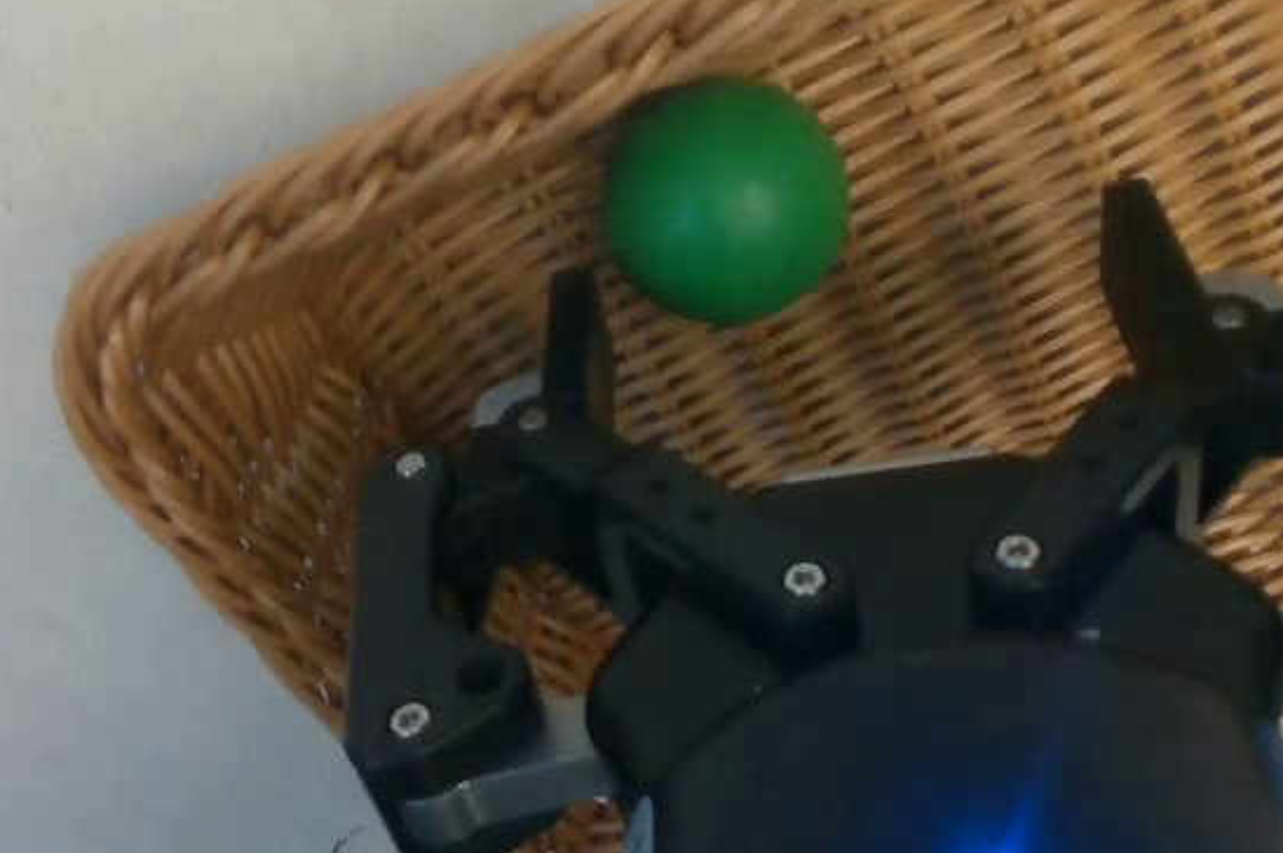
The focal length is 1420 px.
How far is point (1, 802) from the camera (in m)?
0.39
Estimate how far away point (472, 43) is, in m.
0.27
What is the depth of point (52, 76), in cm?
27.2
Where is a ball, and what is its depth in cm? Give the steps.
Pixel: (723, 200)
Endpoints: (725, 76), (725, 324)
Size in the image = 324 - 76 = 248 px
Real size ≈ 4.3 cm
Depth = focal length * real size / size in the image = 1420 * 4.3 / 248 = 24.6 cm
